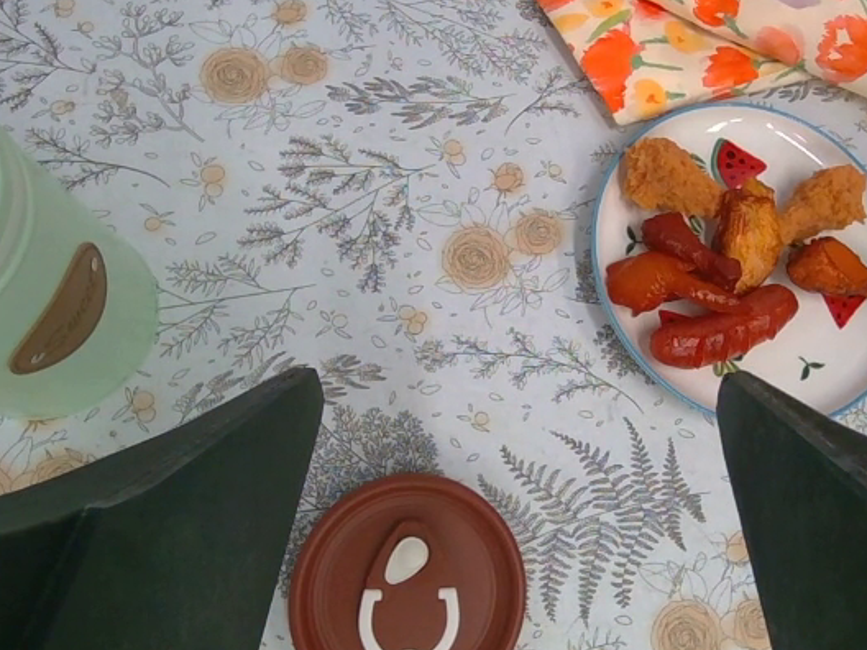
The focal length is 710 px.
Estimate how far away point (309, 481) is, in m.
0.362
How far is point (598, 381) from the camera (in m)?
0.404
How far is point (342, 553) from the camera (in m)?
0.340
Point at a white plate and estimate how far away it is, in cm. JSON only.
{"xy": [825, 361], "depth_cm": 42.3}
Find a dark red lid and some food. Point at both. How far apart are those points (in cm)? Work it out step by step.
Dark red lid: pixel (375, 629), depth ~ 33.2 cm
Food: pixel (693, 342), depth ~ 38.4 cm
Difference in the image plane ~ 20.9 cm
Depth difference = 38.4 - 33.2 = 5.2 cm
Straight-line distance = sqrt(difference in the image plane**2 + depth difference**2) = sqrt(20.9**2 + 5.2**2) = 21.5 cm
